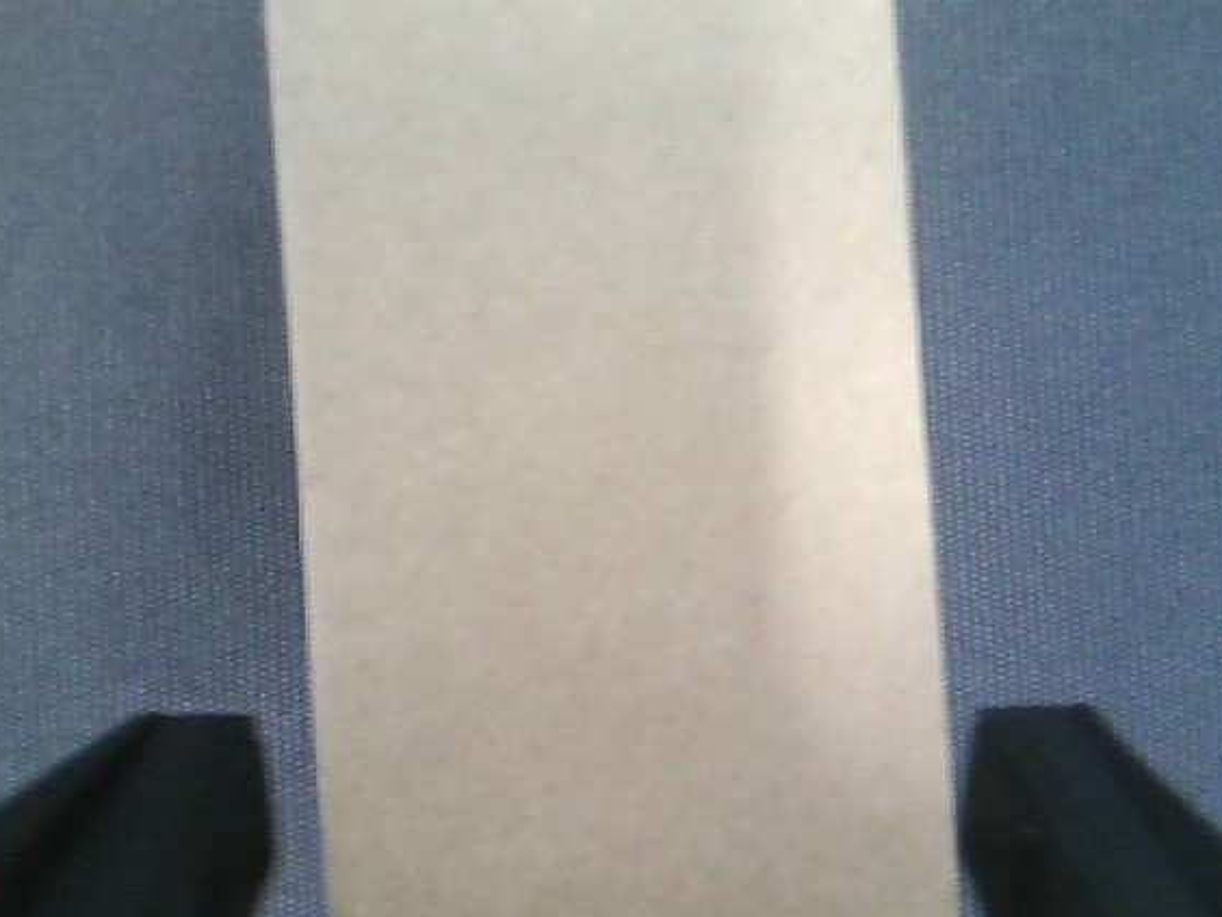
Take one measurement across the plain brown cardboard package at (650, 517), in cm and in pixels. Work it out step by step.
Actual size ≈ 5.2 cm
Edge pixels: (306, 541), (926, 499)
Apparent size = sqrt((926 - 306)^2 + (541 - 499)^2) = 621 px
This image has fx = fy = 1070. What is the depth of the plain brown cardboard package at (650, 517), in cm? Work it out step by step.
Distance from the camera = focal length * actual size / apparent size = 1070 * 5.2 / 621 = 9.0 cm
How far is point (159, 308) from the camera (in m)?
0.242
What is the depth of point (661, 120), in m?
0.091
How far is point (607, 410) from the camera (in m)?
0.090
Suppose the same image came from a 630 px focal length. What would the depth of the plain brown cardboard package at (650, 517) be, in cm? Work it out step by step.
Distance from the camera = focal length * actual size / apparent size = 630 * 5.2 / 621 = 5.3 cm
